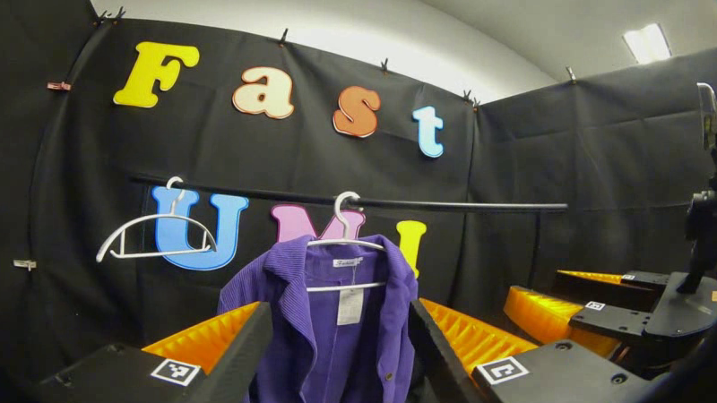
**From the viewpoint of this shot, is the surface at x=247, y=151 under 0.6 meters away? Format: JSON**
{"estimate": false}

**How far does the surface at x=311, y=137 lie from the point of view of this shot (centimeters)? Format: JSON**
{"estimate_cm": 102.5}

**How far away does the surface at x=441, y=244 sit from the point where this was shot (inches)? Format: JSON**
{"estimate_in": 46.8}

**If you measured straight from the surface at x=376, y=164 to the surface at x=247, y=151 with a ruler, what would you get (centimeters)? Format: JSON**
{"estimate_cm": 50.0}

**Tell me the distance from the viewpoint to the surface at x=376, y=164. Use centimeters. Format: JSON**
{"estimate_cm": 112.5}

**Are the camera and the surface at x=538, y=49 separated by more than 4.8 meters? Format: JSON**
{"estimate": false}

